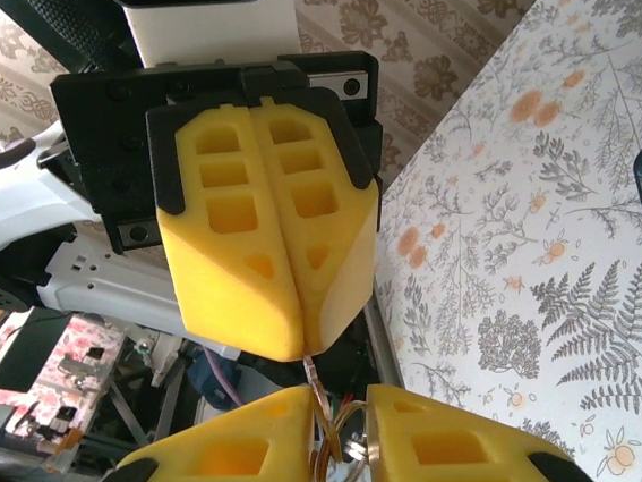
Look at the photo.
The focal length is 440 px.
Prompt: how far is it point (455, 332) to point (476, 40)
Give it in mm. Leave out the unit.
Response: 457

Prompt: How far is point (394, 11) to point (480, 201), in mm? Leave out the unit.
Response: 325

Prompt: Relative to the camera, is point (455, 332) nearer than point (476, 40)? True or false?
Response: True.

Prompt: Is point (632, 386) less than 400 millimetres out from the lens? True or false?
Response: True.

Prompt: Give the depth of point (394, 11) relative to the camera. Give it in mm. Leave out the unit.
Response: 613

Prompt: Depth ordering question: point (480, 201) in front of point (18, 449) relative to the camera? True or false?
Response: True.

